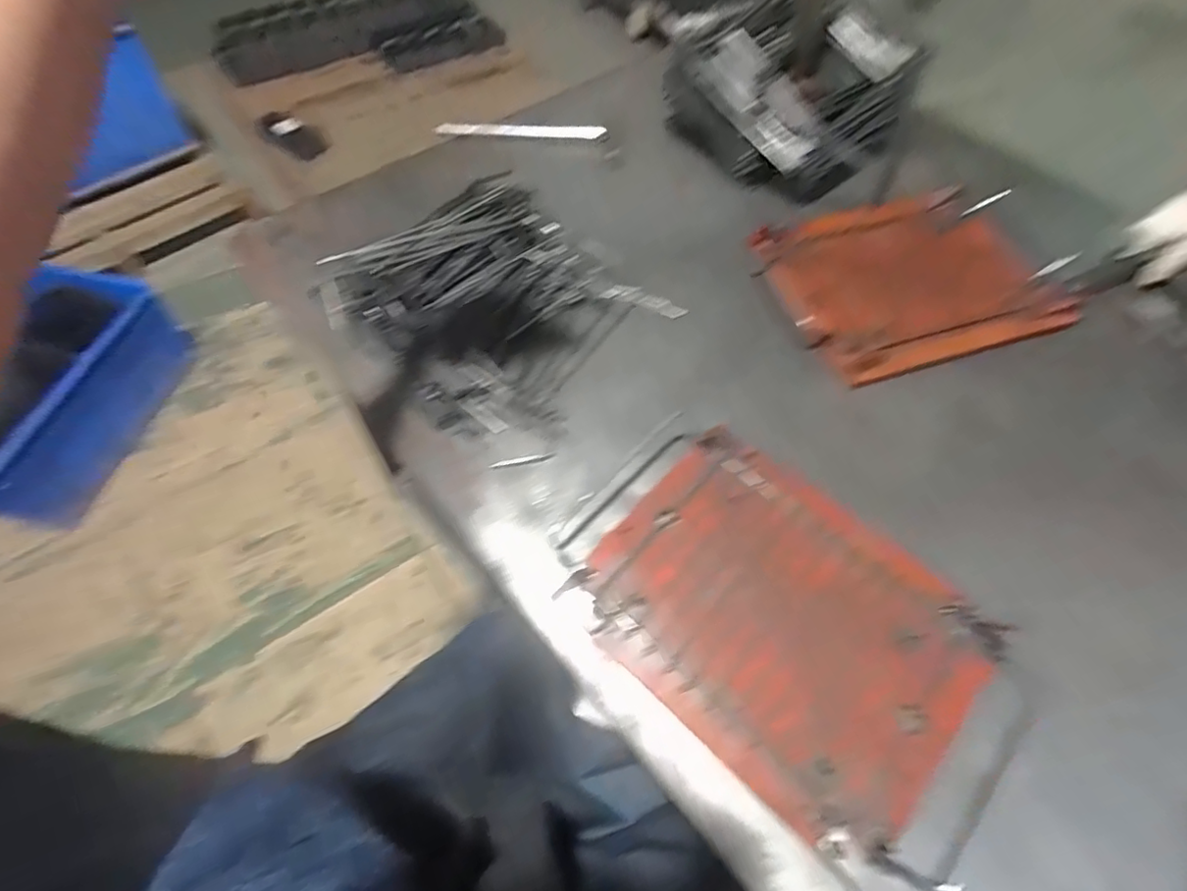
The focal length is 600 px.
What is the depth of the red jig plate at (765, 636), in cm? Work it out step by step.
Edge pixels: (609, 529), (932, 781)
Physical span: about 34.6 cm
Apparent span = sqrt((932 - 609)^2 + (781 - 529)^2) = 410 px
Depth = focal length * physical span / apparent span = 600 * 34.6 / 410 = 50.6 cm
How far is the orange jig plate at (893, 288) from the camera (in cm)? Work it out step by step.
Edge pixels: (748, 238), (1079, 318)
Physical span: about 40.3 cm
Apparent span = sqrt((1079 - 748)^2 + (318 - 238)^2) = 341 px
Depth = focal length * physical span / apparent span = 600 * 40.3 / 341 = 70.9 cm
